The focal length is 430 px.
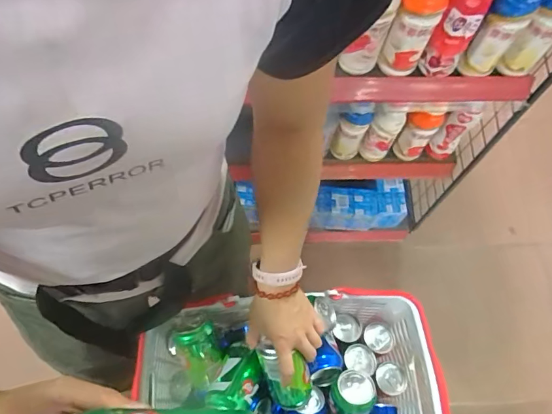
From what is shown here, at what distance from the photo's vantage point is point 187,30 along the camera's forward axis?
228mm

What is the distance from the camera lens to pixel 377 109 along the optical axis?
3.026ft

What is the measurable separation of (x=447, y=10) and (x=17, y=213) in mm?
679

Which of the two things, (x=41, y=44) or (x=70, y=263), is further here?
(x=70, y=263)

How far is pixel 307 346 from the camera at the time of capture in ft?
1.823

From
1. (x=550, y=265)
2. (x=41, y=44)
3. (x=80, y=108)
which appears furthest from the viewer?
(x=550, y=265)

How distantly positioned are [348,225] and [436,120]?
1.457ft

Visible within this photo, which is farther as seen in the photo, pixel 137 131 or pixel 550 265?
pixel 550 265

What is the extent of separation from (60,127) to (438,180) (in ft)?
3.632

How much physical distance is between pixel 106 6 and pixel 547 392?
155.5 centimetres

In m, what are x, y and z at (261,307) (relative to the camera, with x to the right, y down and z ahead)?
(-0.020, 0.132, 0.546)

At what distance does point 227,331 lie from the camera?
0.736 m

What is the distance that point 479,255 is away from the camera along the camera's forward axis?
1.613 metres

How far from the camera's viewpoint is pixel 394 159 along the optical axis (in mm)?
1090

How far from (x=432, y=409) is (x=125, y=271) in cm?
48.2

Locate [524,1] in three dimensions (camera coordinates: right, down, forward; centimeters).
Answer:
(36.5, -29.6, 70.1)

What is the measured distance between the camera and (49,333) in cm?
54.7

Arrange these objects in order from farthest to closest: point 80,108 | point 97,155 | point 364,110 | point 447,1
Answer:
point 364,110 > point 447,1 > point 97,155 > point 80,108

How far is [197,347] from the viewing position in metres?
0.620

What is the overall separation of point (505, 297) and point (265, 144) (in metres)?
1.380

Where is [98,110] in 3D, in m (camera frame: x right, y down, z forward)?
(-0.094, -0.050, 0.230)

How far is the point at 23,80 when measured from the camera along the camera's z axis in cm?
20.4

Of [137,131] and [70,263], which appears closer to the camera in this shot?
[137,131]
